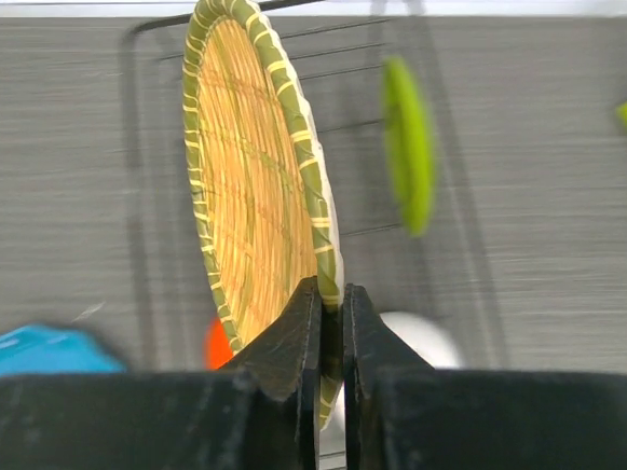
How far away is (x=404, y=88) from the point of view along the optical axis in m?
0.34

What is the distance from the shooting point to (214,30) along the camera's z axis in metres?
0.18

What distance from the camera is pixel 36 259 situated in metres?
0.48

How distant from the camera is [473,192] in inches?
18.33

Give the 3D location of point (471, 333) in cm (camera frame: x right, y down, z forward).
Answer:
(15.1, 9.5, 43.6)

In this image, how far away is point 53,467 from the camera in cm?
3.1

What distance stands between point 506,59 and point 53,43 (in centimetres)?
50.2

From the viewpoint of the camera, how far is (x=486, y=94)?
48.7cm

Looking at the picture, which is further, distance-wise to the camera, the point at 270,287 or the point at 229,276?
the point at 229,276

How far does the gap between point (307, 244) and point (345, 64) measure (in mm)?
399

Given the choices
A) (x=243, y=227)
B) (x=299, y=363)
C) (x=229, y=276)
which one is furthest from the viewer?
(x=229, y=276)

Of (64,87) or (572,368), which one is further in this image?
(64,87)

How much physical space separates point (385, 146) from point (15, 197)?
38.7cm

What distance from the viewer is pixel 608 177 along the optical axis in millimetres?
458

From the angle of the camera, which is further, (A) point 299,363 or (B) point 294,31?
(B) point 294,31

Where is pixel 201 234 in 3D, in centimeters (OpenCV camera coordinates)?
(-6.1, 0.0, 26.1)

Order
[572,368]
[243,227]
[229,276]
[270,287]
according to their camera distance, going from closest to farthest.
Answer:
[270,287] → [243,227] → [229,276] → [572,368]

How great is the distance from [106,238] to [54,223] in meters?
0.06

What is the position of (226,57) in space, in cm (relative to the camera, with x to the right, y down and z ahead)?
(-3.4, -7.0, 18.6)

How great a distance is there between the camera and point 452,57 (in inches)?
19.65

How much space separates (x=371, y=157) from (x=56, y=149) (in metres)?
0.33

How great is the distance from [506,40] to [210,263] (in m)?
0.43

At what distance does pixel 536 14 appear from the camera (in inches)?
19.83
